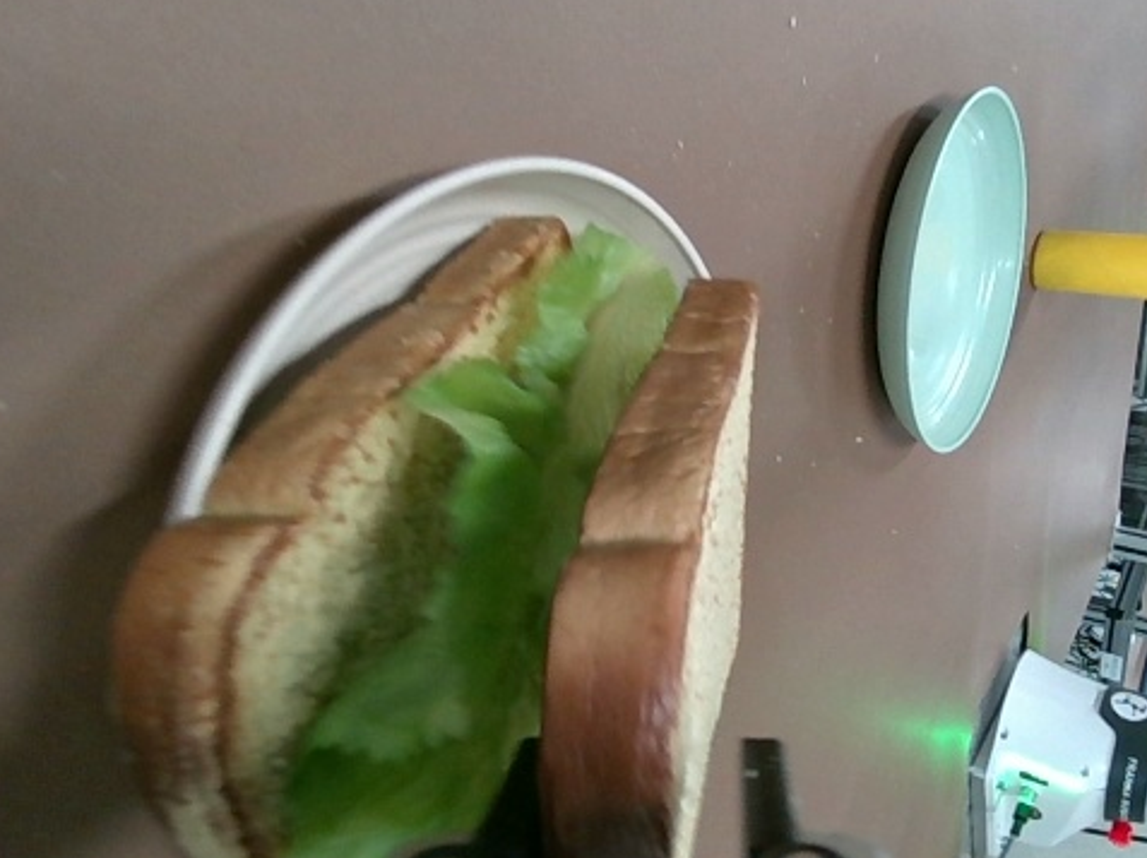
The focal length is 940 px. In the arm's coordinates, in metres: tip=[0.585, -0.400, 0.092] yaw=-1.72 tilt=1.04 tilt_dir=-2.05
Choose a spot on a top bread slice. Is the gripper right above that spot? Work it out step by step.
Top bread slice: pixel (650, 621)
Spot straight below the gripper: (519, 731)
Gap right in the image ≈ -0.016 m (as if seen from straight overhead; perspective puts the point's pixel right of the landing spot)
Gap up in the image ≈ 0.049 m
Image right, in the arm's axes = (cos(yaw), sin(yaw)) = (cos(-1.72), sin(-1.72)) = (-0.149, -0.989)
Image up, in the arm's axes = (-sin(yaw), cos(yaw)) = (0.989, -0.149)
Move = gap right * image right + gap up * image up = -0.016 * (-0.149, -0.989) + 0.049 * (0.989, -0.149) = (0.051, 0.009) m
Target = tip + move = (0.585, -0.400) + (0.051, 0.009) = (0.636, -0.391) m
Length of the move = sqrt(0.051^2 + 0.009^2) = 0.052 m
Lined up (within 0.02 m)? 0.052 >= 0.02, so no
